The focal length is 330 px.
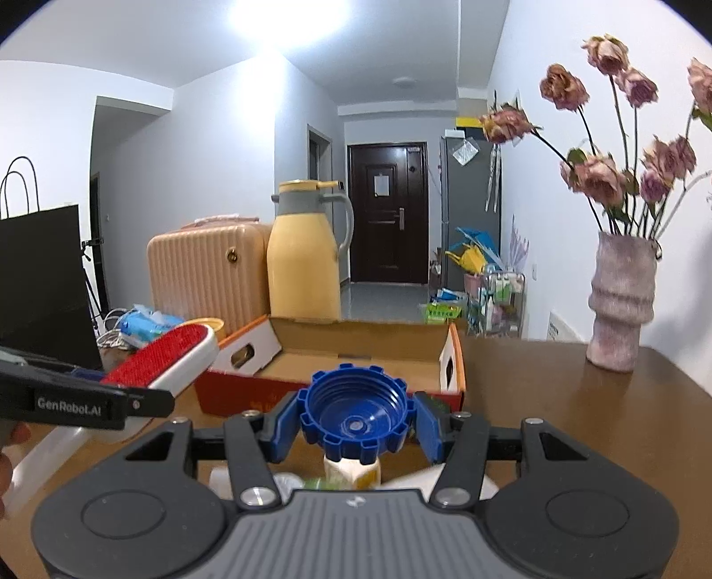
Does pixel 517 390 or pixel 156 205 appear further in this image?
pixel 156 205

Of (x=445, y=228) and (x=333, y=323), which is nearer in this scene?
(x=333, y=323)

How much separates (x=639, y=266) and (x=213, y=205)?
3.282m

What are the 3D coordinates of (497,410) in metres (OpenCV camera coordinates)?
(0.183, 0.116, 0.397)

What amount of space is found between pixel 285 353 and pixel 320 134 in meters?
3.797

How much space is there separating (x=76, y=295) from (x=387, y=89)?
4.298 meters

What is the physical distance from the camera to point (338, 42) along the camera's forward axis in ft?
7.452

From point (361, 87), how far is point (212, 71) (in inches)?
72.45

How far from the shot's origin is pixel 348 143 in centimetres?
443.8

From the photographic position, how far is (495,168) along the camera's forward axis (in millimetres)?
2607

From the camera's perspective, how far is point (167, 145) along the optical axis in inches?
110.76

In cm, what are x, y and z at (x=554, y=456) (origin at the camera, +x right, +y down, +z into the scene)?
(5.4, 3.7, 7.3)

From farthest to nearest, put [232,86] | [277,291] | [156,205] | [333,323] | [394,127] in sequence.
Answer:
[394,127]
[156,205]
[232,86]
[277,291]
[333,323]

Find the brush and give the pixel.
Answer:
[165,354]

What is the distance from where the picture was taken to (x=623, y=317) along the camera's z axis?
1.389ft

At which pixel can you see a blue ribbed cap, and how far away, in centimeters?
(354, 412), 14.1 centimeters

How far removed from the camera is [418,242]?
4598 millimetres

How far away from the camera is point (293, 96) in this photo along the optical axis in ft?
9.167

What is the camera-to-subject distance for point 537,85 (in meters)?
1.242
